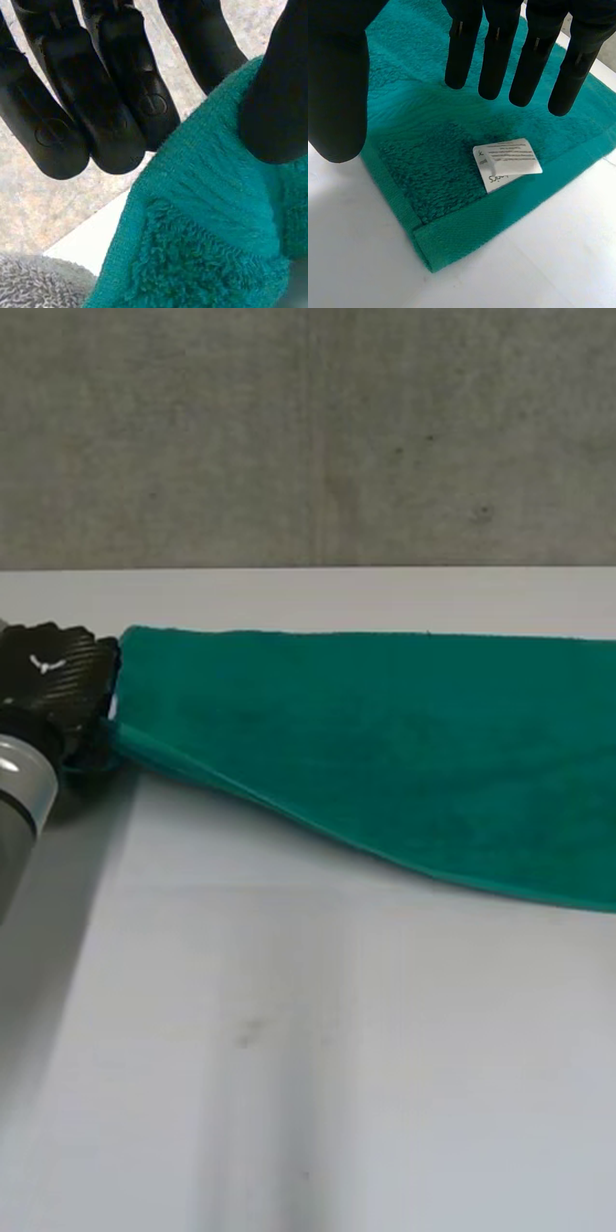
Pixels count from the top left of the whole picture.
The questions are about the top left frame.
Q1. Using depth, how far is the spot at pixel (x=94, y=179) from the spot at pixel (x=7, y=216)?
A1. 123 mm

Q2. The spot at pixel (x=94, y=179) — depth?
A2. 590 mm

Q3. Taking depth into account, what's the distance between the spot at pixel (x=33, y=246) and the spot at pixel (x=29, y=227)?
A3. 27 mm

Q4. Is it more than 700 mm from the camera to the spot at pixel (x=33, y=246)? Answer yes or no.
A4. no

